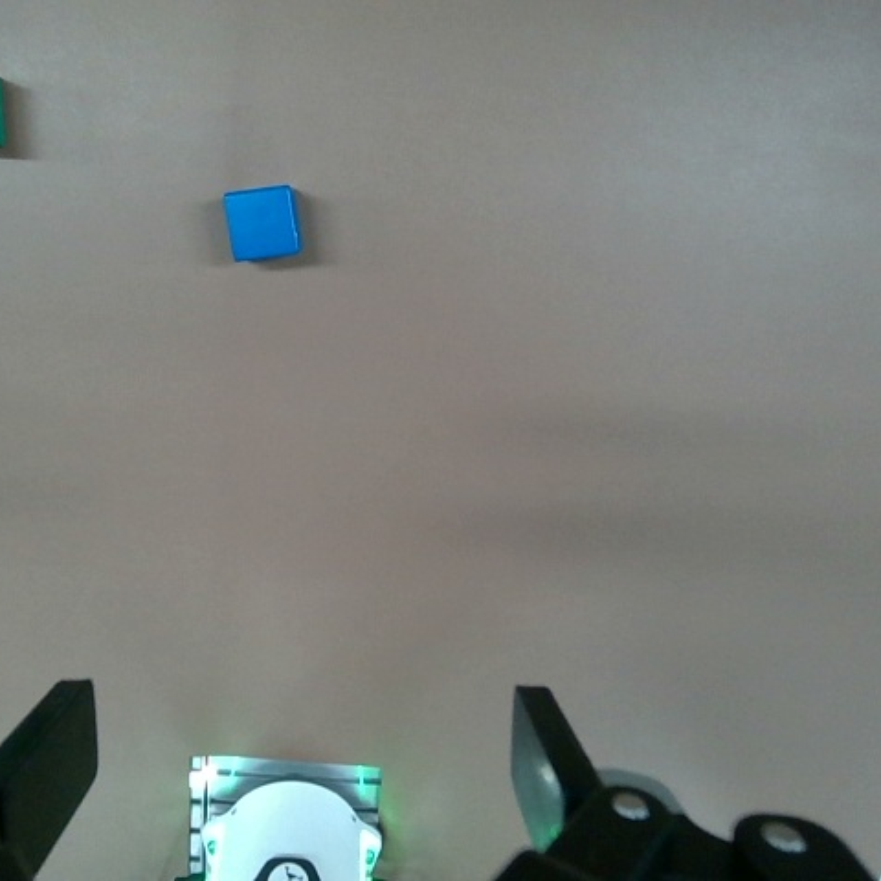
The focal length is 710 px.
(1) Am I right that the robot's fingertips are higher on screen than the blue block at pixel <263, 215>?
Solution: No
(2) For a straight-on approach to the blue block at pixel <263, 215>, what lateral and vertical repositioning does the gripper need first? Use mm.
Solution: 55 mm to the left, then 184 mm up
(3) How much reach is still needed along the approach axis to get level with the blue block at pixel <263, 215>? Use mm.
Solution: Around 377 mm
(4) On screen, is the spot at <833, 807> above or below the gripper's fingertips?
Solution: Below
